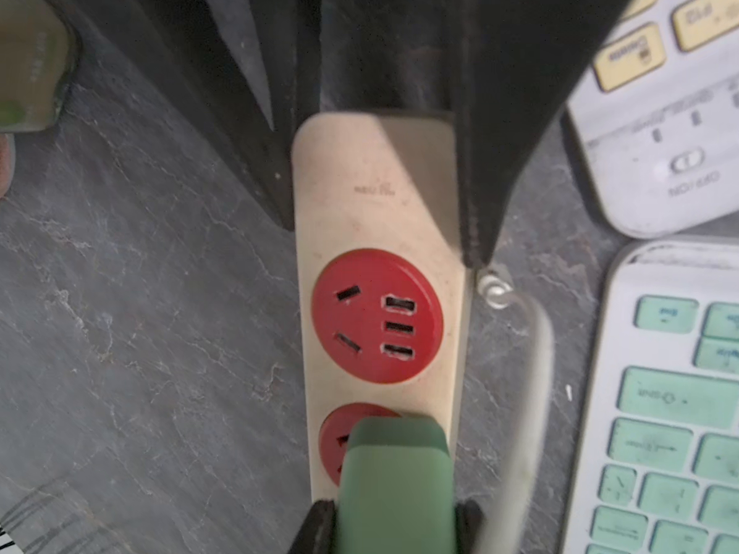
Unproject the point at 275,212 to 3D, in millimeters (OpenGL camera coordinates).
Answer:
(-24, 16, -109)

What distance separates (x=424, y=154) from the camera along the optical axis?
0.301 feet

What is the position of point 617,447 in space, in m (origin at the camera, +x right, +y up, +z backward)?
(0.077, -0.049, -0.123)

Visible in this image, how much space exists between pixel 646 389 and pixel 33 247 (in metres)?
0.250

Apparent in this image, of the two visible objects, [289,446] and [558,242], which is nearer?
[558,242]

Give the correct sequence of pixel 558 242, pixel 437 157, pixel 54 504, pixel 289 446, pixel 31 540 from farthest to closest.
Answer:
1. pixel 31 540
2. pixel 54 504
3. pixel 289 446
4. pixel 558 242
5. pixel 437 157

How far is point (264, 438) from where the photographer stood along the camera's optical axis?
188 millimetres

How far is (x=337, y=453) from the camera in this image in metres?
0.124

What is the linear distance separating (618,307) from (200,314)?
0.153 m

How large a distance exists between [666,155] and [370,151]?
0.070 metres

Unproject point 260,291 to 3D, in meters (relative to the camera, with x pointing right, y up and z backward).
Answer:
(-0.041, -0.005, -0.160)

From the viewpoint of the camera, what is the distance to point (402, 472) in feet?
0.303

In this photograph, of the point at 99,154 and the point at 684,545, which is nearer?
the point at 684,545

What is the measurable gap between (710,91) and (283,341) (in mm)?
147

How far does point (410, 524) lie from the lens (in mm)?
82

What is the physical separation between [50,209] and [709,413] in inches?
9.88

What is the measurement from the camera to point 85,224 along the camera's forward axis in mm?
182

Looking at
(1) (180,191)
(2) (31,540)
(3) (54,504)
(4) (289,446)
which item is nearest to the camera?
(1) (180,191)

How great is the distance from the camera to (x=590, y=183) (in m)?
0.106

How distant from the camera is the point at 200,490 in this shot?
21.8 cm

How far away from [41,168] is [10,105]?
4.0 cm

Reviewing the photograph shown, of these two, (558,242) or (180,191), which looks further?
(180,191)

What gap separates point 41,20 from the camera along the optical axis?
0.139 m
